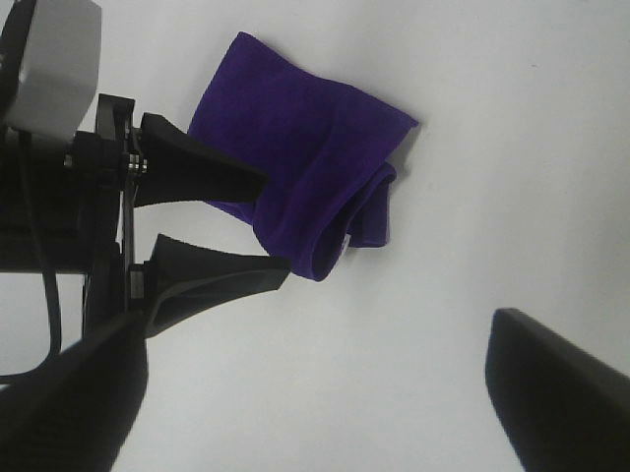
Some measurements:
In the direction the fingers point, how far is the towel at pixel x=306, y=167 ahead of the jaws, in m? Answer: About 0.275 metres along the axis.
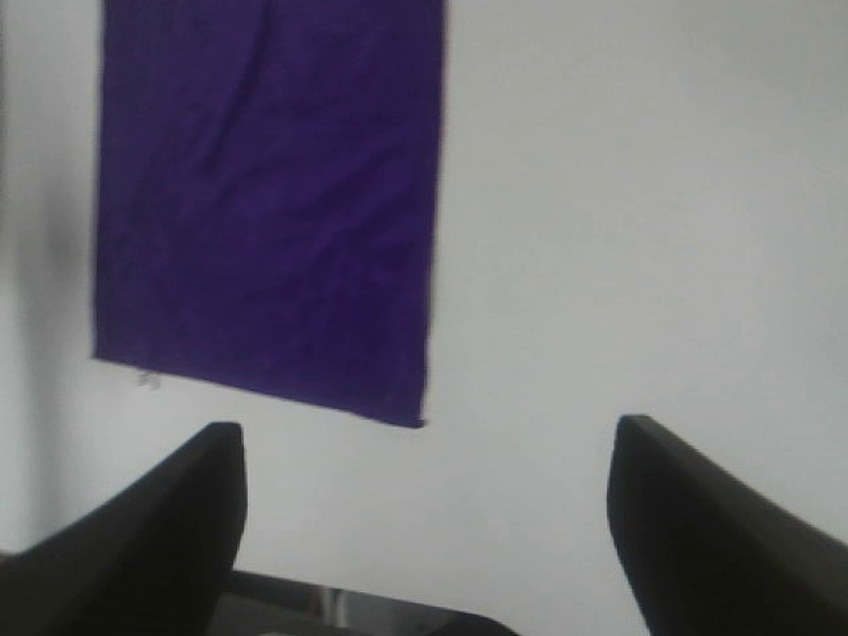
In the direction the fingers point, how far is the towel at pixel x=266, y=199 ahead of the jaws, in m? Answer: About 0.321 metres along the axis.
